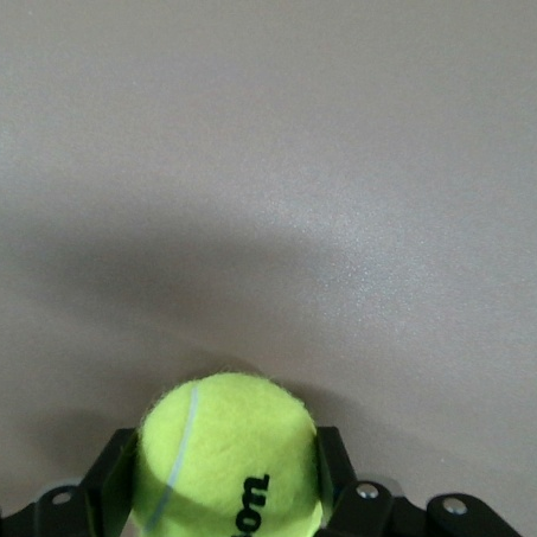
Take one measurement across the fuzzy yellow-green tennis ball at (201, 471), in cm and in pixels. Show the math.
True span ~ 5.3 cm
Opposite edges: (135, 471), (317, 471)
Apparent span = 317 - 135 = 182 px
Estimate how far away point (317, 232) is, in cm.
18.0
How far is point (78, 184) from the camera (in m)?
0.18
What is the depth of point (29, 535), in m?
0.11
